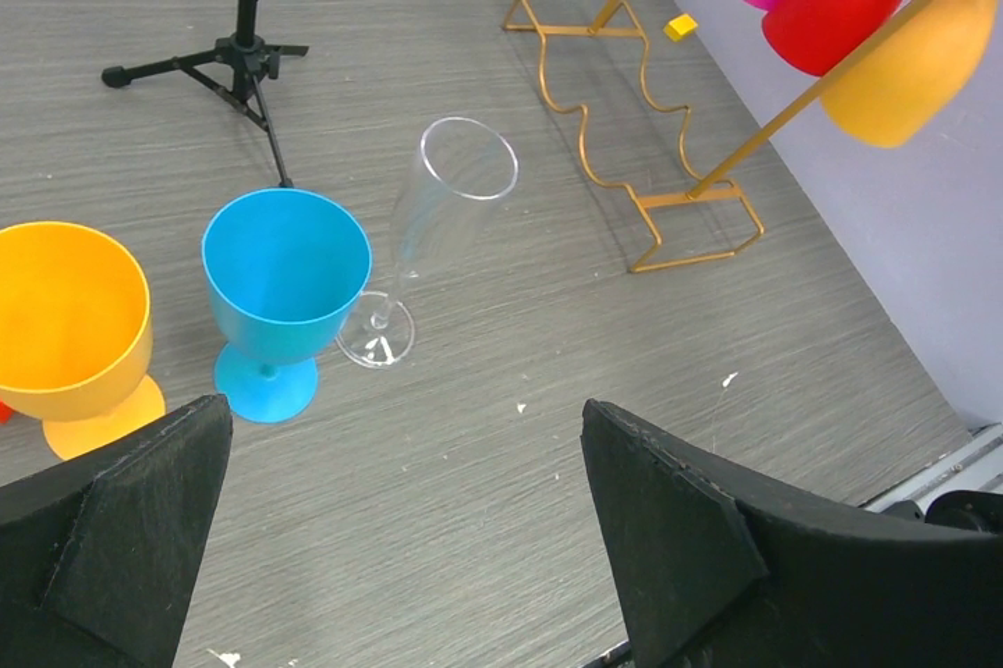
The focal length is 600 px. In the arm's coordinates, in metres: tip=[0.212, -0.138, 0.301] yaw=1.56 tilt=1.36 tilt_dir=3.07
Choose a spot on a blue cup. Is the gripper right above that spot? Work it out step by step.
Blue cup: pixel (286, 244)
Spot straight below the gripper: (282, 556)
Error right in the picture ~ -0.027 m
Error up in the picture ~ 0.159 m
Picture right, in the arm's axes = (cos(yaw), sin(yaw)) = (cos(1.56), sin(1.56)) = (0.011, 1.000)
Picture up, in the arm's axes = (-sin(yaw), cos(yaw)) = (-1.000, 0.011)
Move = error right * picture right + error up * picture up = -0.027 * (0.011, 1.000) + 0.159 * (-1.000, 0.011) = (-0.159, -0.025) m
Target = tip + move = (0.212, -0.138) + (-0.159, -0.025) = (0.053, -0.163) m
Length of the move = sqrt((-0.159)**2 + (-0.025)**2) = 0.161 m
Lined up (within 0.02 m)? 0.161 >= 0.02, so no
